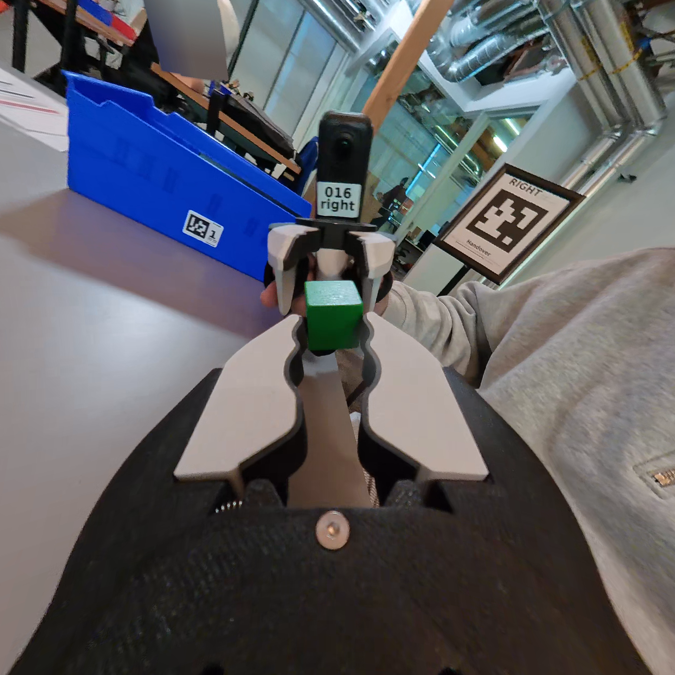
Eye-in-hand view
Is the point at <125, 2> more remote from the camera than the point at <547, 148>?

yes

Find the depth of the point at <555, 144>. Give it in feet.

8.5 ft

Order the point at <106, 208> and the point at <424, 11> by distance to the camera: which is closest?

the point at <106, 208>

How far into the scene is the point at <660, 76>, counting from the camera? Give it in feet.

7.7 ft

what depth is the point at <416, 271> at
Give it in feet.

10.8 ft

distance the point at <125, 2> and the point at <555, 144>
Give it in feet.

22.3 ft

